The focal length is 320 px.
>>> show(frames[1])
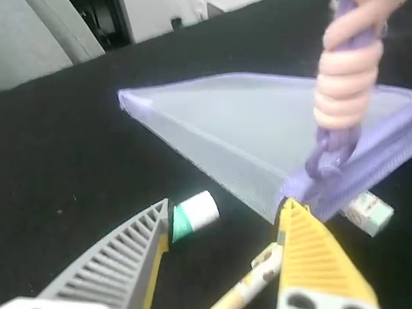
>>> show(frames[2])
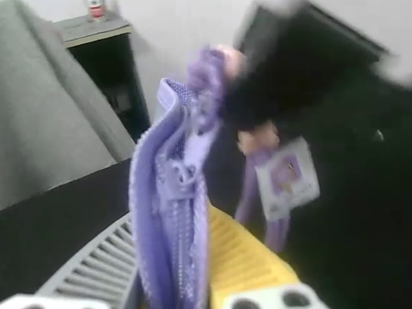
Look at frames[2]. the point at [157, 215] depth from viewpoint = 3.6 in
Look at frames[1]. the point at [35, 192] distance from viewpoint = 11.0 in
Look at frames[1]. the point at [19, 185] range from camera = 11.3 in
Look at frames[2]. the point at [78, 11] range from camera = 63.7 in
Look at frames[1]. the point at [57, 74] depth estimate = 16.1 in
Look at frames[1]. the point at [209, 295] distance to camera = 8.0 in
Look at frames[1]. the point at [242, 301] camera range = 7.6 in
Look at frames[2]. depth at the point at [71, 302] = 2.7 in
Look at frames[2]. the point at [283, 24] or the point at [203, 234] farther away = The point at [283, 24]
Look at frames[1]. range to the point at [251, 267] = 8.3 in
